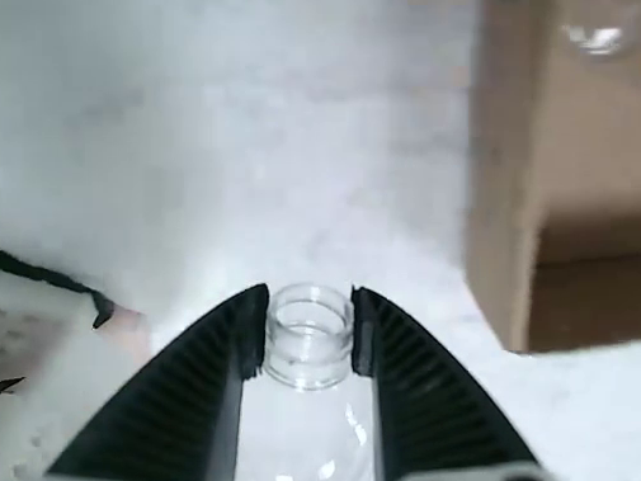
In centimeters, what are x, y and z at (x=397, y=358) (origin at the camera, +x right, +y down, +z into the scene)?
(1.5, 2.3, 11.4)

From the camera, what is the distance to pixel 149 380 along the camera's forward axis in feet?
0.340

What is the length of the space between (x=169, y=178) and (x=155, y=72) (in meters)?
0.039

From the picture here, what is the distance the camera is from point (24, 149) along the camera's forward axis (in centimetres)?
21.2

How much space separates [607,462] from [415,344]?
0.895 feet

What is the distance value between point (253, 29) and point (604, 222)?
0.174 meters

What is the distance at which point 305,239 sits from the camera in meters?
0.241

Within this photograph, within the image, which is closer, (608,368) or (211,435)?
(211,435)

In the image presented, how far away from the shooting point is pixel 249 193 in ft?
0.756

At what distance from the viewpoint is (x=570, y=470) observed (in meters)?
0.322

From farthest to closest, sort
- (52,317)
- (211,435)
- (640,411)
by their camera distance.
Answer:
(640,411)
(52,317)
(211,435)

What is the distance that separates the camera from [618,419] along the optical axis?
31.4 cm

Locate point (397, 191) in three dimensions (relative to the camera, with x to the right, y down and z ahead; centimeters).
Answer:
(3.2, -2.1, 24.0)

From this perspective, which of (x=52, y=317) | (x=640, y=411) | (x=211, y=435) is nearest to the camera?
(x=211, y=435)

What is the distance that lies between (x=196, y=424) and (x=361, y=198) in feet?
0.512

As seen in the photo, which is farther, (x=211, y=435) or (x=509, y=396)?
(x=509, y=396)

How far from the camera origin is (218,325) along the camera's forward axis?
122 mm

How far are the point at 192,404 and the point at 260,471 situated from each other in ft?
0.757

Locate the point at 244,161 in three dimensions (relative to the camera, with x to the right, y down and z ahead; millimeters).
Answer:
(-30, -31, 225)

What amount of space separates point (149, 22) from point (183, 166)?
53mm

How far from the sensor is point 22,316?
222 millimetres

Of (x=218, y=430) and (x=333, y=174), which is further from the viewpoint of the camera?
(x=333, y=174)

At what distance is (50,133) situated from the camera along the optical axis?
0.211 meters
